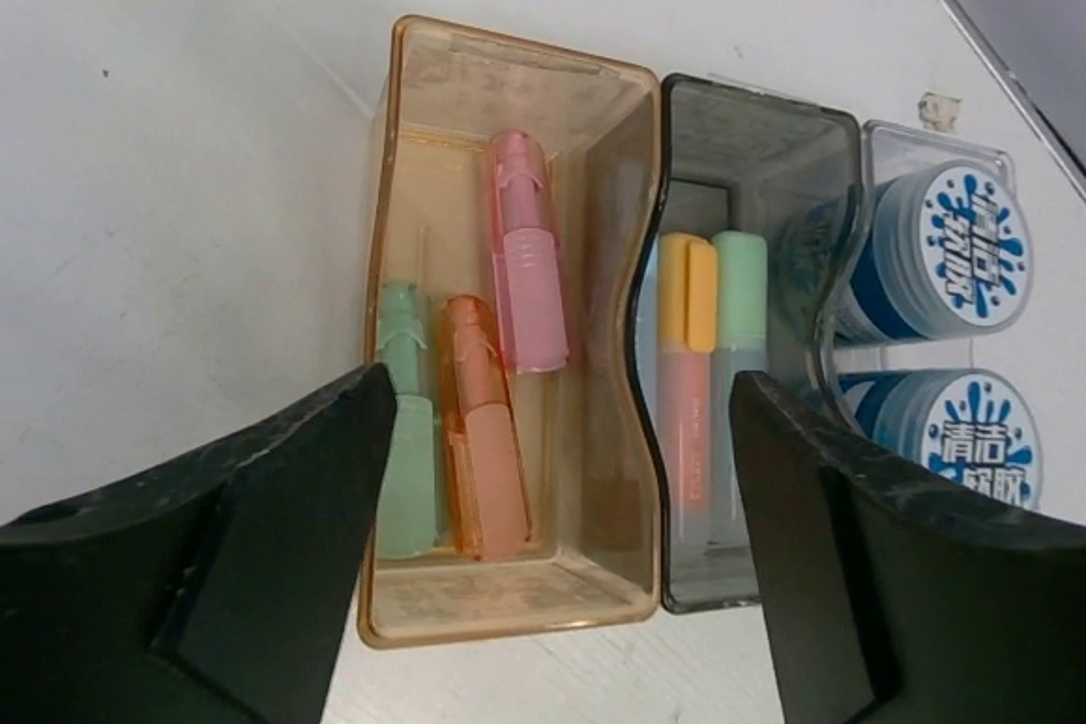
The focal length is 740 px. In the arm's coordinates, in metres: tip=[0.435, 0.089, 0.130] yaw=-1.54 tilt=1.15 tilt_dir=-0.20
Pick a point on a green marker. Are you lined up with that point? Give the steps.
Green marker: pixel (405, 524)
Where the gripper would land if lowered straight down: (434, 411)
Offset right in the image ≈ -0.006 m
Offset up in the image ≈ -0.035 m
Image right, in the arm's axes = (cos(yaw), sin(yaw)) = (cos(-1.54), sin(-1.54)) = (0.031, -1.000)
Image up, in the arm's axes = (-sin(yaw), cos(yaw)) = (1.000, 0.031)
Move = offset right × image right + offset up × image up = -0.006 × (0.031, -1.000) + (-0.035) × (1.000, 0.031) = (-0.035, 0.005) m
New position = tip + move = (0.435, 0.089) + (-0.035, 0.005) = (0.400, 0.094) m
Distance to move = √((-0.035)² + 0.005²) = 0.035 m
Lined up (within 0.02 m)? 0.035 ≥ 0.02, so no
